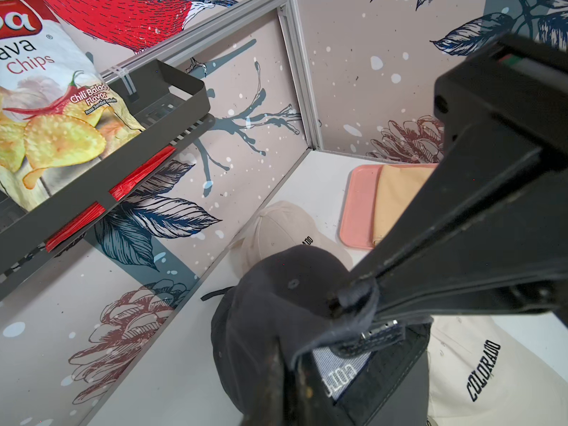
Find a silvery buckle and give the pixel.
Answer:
[378,334]

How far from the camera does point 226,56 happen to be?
56.2 cm

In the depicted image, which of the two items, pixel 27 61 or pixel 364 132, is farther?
pixel 364 132

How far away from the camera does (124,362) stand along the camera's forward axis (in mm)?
536

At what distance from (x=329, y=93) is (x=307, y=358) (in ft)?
2.510

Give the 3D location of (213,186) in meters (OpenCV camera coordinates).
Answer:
(-0.184, -0.066, 0.630)

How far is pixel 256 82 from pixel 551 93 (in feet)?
2.242

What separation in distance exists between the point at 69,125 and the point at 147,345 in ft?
1.514

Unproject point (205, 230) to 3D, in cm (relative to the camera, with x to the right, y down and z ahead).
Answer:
(-20.8, 4.2, 63.6)

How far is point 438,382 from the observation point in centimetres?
31.1

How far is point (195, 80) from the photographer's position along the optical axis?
1.179 feet

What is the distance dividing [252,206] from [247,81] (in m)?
0.327

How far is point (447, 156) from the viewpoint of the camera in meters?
0.078

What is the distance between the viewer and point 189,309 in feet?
1.833

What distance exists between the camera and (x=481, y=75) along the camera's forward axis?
0.078 m

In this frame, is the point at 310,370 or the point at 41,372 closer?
the point at 310,370

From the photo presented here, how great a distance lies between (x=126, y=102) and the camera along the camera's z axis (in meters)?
0.376

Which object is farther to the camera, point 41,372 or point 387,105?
point 387,105

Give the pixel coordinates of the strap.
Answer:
[364, 313]
